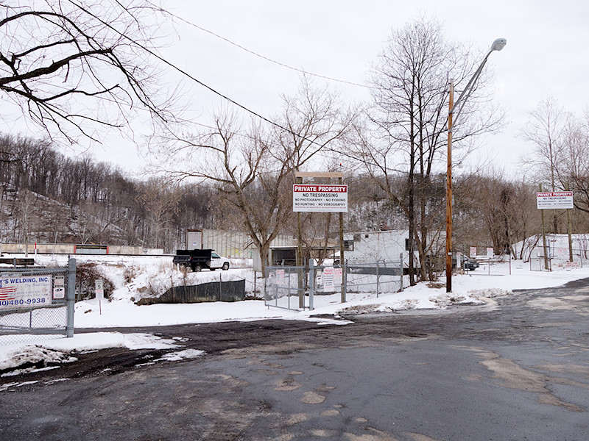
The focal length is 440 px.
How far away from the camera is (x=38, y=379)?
21.5ft

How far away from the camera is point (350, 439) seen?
3980mm

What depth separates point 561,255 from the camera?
1611 inches

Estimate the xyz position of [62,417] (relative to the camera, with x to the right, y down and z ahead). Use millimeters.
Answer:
(-2509, 2135, 4781)

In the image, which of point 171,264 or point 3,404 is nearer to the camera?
point 3,404

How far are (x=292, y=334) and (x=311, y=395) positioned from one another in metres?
5.54

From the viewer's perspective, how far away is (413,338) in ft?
32.1

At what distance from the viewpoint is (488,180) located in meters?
51.0

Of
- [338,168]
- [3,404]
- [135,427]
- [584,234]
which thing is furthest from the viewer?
[584,234]

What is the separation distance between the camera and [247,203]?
30844 mm

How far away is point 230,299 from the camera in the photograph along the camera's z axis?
26320 millimetres

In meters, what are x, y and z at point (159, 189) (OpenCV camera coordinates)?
(-8.13, -1.84, 26.47)

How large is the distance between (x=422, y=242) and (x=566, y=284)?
743 centimetres

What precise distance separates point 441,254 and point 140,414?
80.7 feet

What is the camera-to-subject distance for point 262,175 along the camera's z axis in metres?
30.1

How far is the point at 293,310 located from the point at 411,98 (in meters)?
13.2

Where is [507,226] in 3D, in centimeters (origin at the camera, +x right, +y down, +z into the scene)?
(2377, 62, 4849)

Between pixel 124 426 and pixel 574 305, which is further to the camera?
pixel 574 305

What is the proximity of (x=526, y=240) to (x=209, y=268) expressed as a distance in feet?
115

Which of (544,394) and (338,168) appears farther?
(338,168)

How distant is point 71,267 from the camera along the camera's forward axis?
9.21 m

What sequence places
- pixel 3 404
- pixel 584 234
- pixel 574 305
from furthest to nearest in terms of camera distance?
pixel 584 234 → pixel 574 305 → pixel 3 404

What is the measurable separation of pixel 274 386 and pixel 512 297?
16.1 m
